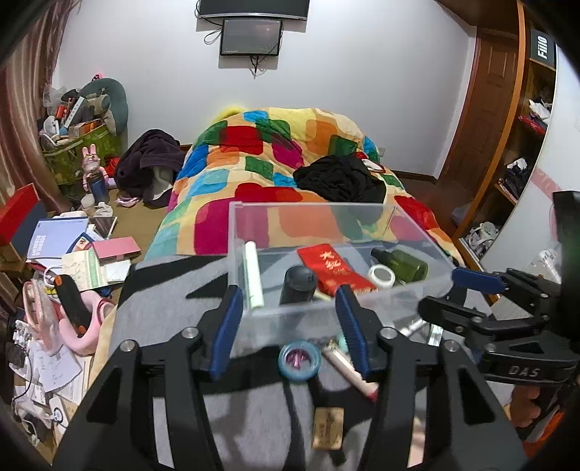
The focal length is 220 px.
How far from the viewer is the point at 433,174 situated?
85.22 inches

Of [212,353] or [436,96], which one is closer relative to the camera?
[212,353]

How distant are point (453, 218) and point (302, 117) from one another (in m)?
1.58

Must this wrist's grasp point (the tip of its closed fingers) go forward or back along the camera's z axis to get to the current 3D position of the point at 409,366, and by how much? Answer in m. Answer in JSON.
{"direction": "back", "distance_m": 0.074}

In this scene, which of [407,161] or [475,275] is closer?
[475,275]

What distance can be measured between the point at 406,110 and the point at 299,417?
2.21 meters

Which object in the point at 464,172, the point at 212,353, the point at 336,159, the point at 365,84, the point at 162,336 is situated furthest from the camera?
the point at 464,172

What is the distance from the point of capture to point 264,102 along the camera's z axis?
4.698 feet

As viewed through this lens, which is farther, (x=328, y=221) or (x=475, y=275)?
(x=328, y=221)

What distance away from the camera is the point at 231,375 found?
0.17 metres

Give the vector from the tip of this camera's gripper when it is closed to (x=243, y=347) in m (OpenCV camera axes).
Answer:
(-0.044, 0.075, 0.060)

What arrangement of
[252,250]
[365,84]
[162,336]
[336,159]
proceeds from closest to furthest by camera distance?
[162,336]
[252,250]
[336,159]
[365,84]

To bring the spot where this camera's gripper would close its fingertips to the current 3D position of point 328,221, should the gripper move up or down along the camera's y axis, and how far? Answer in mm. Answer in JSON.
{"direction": "up", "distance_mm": 52}

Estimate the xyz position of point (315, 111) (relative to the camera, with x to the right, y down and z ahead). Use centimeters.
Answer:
(10.4, -50.5, 82.0)

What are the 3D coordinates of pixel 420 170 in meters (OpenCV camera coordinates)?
(1.461, -0.715, 2.116)

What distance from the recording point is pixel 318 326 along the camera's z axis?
190mm

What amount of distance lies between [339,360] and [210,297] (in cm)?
15.1

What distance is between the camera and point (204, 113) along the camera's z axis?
1.39 meters

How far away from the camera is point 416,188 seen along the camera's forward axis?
1.97m

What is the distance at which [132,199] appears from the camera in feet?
2.46

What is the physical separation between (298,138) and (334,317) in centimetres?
77.5

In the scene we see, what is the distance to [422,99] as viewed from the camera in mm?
1516

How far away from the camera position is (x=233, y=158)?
2.219 feet

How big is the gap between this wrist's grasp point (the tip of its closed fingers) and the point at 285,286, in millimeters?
32

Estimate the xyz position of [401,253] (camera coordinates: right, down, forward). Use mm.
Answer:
(151, 27, 276)

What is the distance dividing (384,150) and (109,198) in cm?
215.9

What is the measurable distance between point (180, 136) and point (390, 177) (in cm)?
150.0
